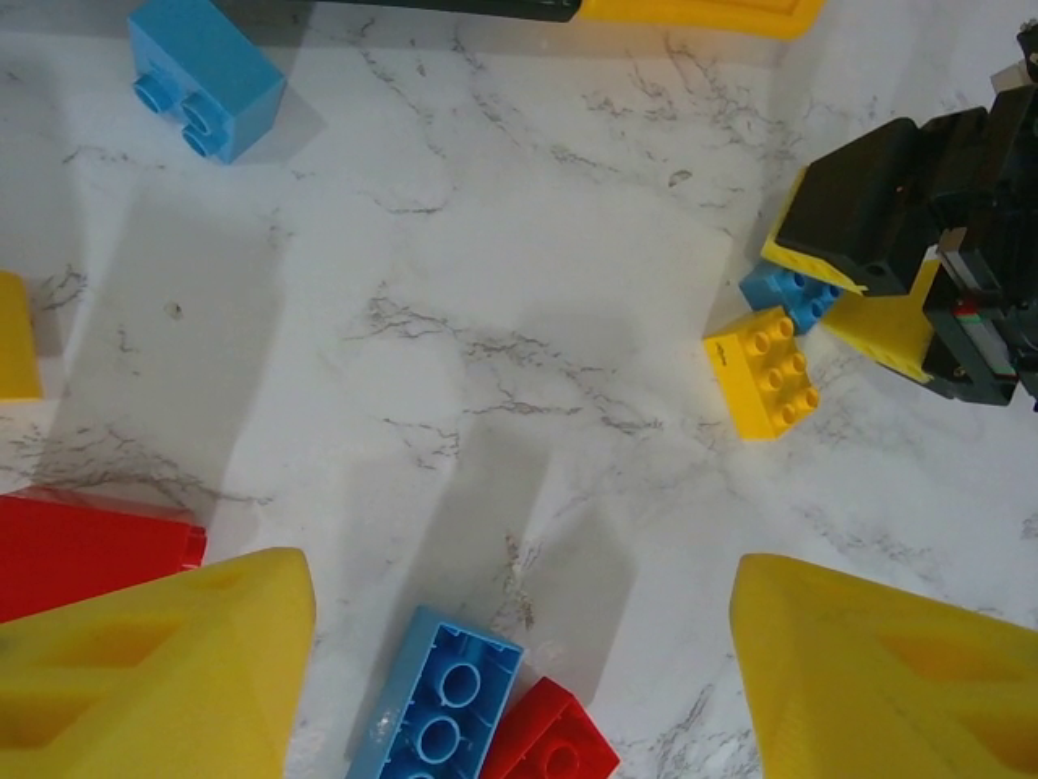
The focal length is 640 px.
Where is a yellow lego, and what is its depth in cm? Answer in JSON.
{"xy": [758, 364], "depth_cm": 25.8}
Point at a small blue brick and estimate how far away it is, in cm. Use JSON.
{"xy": [772, 284], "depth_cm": 27.2}
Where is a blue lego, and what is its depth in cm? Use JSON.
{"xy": [203, 77], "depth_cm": 15.7}
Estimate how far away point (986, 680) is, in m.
0.063
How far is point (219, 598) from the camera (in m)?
0.075
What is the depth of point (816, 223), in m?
0.227
